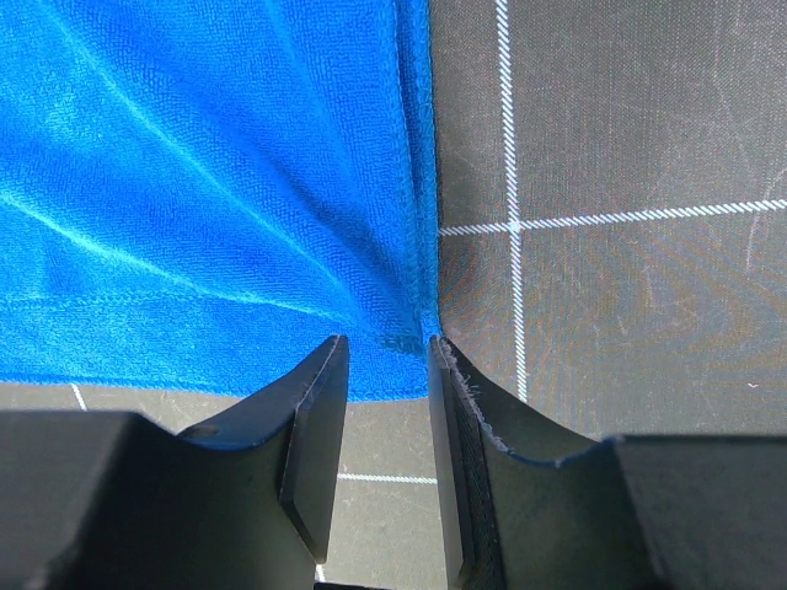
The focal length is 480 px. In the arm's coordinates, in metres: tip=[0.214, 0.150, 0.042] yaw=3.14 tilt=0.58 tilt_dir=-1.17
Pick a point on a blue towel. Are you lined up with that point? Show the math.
Blue towel: pixel (217, 162)
Spot straight below the gripper: (401, 328)
Error right in the image ≈ -0.063 m
Error up in the image ≈ 0.054 m
Image right, in the arm's axes = (cos(yaw), sin(yaw)) = (cos(3.14), sin(3.14)) = (-1.000, 0.002)
Image up, in the arm's axes = (-sin(yaw), cos(yaw)) = (-0.002, -1.000)
Move = error right × image right + error up × image up = -0.063 × (-1.000, 0.002) + 0.054 × (-0.002, -1.000) = (0.063, -0.054) m
New position = tip + move = (0.214, 0.150) + (0.063, -0.054) = (0.277, 0.096) m
Length of the move = √(0.063² + (-0.054)²) = 0.083 m
Lined up (within 0.02 m)? 0.083 ≥ 0.02, so no
